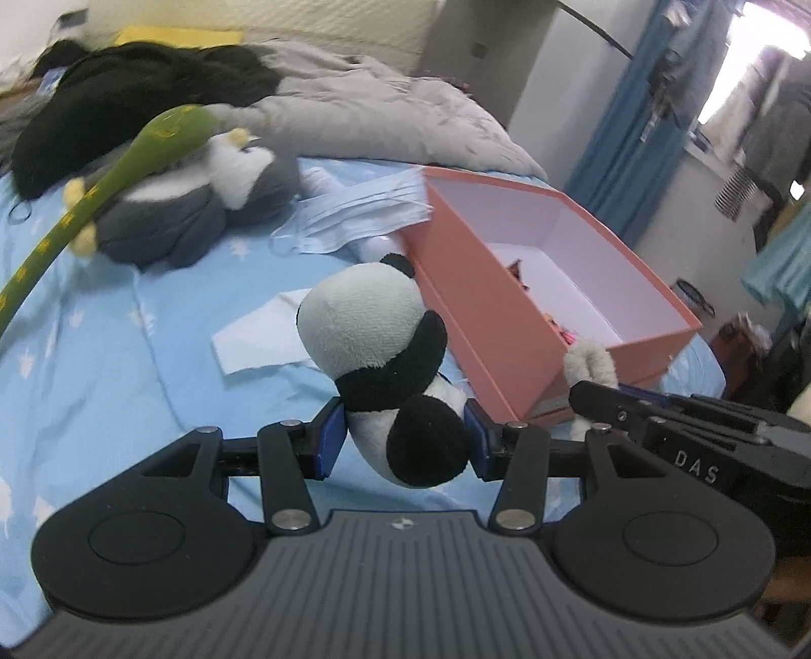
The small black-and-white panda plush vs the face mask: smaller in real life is the small black-and-white panda plush.
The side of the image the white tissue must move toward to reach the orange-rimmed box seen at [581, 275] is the right.
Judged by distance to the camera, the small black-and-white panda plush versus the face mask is closer.
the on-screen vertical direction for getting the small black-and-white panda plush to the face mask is up
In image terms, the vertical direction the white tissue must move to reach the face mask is up.
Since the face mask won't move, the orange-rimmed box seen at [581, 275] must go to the left in the image to meet it.
